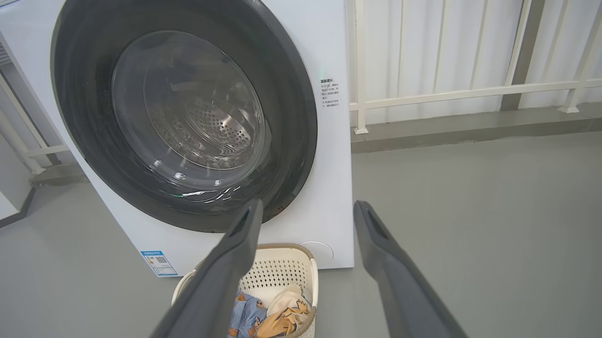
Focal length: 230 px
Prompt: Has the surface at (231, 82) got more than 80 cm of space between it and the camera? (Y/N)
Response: N.

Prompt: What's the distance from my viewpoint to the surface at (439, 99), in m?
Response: 1.191

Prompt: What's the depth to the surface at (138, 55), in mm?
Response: 391

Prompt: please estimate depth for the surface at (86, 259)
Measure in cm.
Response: 79.6

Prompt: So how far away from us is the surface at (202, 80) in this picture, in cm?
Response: 42.9

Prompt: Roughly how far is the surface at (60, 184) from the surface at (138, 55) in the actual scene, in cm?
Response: 158.8

